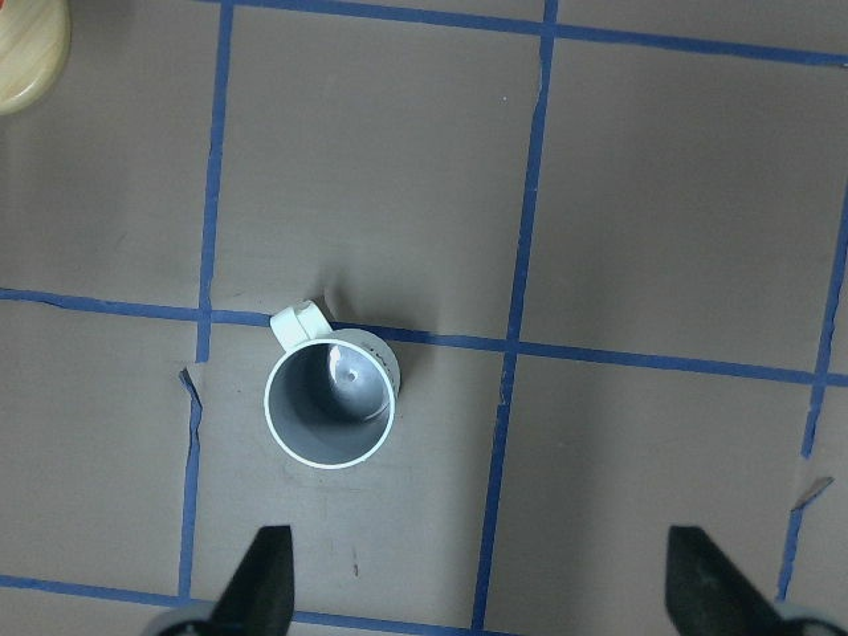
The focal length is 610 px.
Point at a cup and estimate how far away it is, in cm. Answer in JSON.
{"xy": [334, 383], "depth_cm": 48.0}
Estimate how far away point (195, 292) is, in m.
0.476
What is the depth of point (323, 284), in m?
0.474
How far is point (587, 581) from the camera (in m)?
0.493
